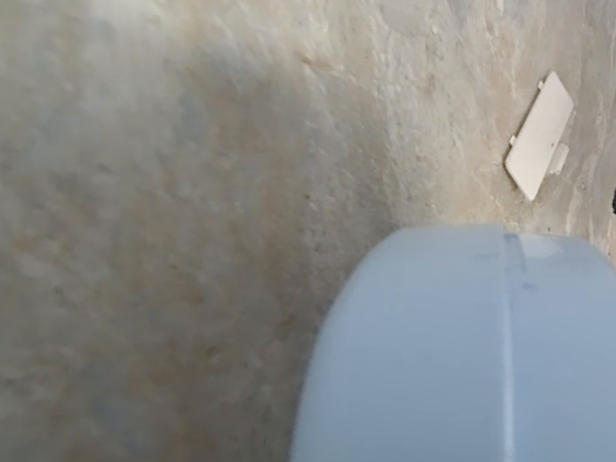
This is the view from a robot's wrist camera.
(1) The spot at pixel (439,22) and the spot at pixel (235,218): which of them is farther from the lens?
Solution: The spot at pixel (439,22).
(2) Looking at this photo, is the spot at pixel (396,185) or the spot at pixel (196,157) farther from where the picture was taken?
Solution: The spot at pixel (396,185).
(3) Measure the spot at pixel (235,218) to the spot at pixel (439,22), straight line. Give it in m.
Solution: Approximately 0.085 m.
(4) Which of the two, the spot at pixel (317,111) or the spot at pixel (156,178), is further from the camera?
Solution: The spot at pixel (317,111).
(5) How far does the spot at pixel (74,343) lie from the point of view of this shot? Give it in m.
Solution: Approximately 0.092 m.
